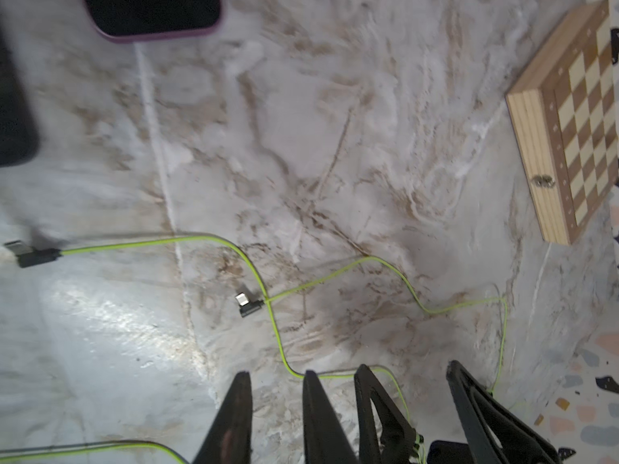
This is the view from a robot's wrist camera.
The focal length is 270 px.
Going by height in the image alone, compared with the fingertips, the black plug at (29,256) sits higher.
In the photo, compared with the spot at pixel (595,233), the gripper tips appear lower.
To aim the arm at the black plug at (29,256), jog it 13.6 centimeters left and 1.0 centimeters up.
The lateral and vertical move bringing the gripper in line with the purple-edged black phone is 7.5 centimeters left and 12.2 centimeters up.
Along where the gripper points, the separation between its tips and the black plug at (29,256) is 6.5 centimeters.
